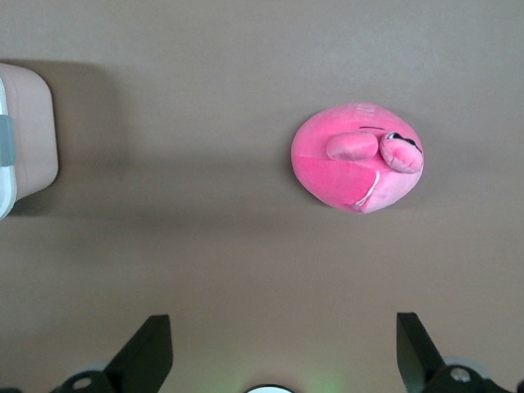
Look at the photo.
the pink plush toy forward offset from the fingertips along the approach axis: 0.28 meters
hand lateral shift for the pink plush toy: right 0.07 meters
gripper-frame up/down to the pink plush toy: up 0.06 meters
